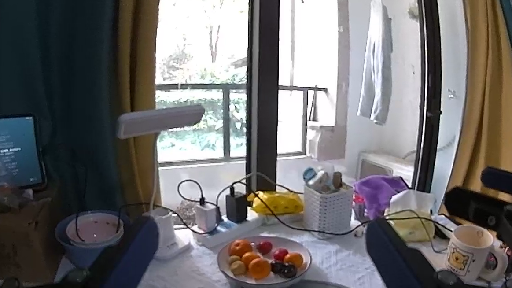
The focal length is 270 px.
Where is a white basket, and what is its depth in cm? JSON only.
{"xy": [326, 212], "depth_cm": 58.8}
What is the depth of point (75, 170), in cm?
52.6
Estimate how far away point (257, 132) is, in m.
0.727
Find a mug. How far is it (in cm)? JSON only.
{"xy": [473, 254], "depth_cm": 34.9}
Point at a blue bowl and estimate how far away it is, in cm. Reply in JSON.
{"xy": [81, 256], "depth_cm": 37.2}
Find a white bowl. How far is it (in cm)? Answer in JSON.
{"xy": [299, 248], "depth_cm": 52.0}
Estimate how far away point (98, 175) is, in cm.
52.8
